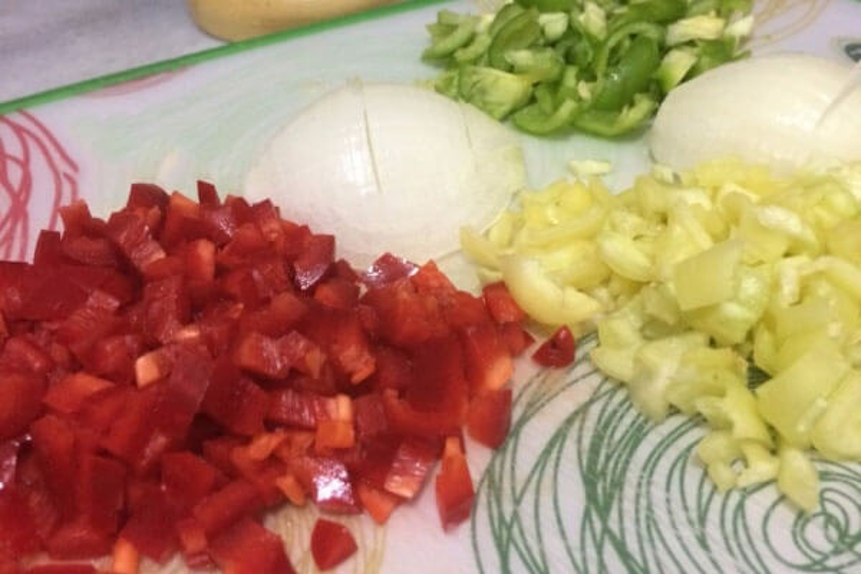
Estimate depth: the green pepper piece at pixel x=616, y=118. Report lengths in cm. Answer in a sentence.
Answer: The distance from the camera to the green pepper piece at pixel x=616, y=118 is 49cm.
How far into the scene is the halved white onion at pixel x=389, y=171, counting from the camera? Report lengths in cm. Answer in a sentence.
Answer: From the viewpoint of this photo, the halved white onion at pixel x=389, y=171 is 45cm away.
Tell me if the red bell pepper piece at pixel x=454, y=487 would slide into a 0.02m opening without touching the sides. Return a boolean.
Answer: True
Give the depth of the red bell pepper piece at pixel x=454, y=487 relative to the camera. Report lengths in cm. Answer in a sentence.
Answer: The red bell pepper piece at pixel x=454, y=487 appears at a camera distance of 39cm.
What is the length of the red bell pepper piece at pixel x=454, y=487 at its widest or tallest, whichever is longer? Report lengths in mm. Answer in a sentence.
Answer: End to end, the red bell pepper piece at pixel x=454, y=487 spans about 22mm.
